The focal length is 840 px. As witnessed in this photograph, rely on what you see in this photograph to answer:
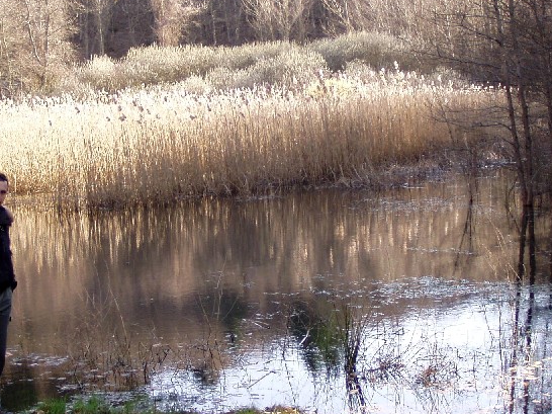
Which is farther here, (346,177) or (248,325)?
(346,177)

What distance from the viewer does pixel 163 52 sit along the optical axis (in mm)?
41390

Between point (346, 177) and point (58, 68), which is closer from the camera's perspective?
point (346, 177)

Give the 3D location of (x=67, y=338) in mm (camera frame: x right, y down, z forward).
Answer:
(-2304, 1450, 9192)

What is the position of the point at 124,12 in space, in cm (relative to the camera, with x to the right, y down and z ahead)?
(-1040, -1335, 5772)

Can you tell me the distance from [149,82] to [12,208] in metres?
20.6

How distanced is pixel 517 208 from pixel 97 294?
8260mm

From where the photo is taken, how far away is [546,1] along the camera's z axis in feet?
45.0

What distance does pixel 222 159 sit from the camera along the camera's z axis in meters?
18.5

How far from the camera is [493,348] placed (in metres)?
7.93

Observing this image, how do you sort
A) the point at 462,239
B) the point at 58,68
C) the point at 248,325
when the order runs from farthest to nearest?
the point at 58,68
the point at 462,239
the point at 248,325

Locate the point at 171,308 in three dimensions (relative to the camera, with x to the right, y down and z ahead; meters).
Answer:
(-1.29, 1.25, 10.32)

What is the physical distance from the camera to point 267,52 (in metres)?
39.1

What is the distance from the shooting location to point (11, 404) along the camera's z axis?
719 centimetres

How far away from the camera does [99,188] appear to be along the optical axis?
699 inches

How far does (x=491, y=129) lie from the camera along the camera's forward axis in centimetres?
2092

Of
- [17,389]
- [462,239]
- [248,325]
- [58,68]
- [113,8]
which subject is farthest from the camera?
[113,8]

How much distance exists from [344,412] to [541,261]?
19.0 ft

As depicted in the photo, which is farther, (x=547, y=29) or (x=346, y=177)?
(x=346, y=177)

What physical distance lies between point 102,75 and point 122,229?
75.9ft

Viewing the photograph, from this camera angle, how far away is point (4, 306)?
21.8 feet

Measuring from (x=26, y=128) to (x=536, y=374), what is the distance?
45.2 ft

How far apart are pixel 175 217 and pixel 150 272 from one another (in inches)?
175
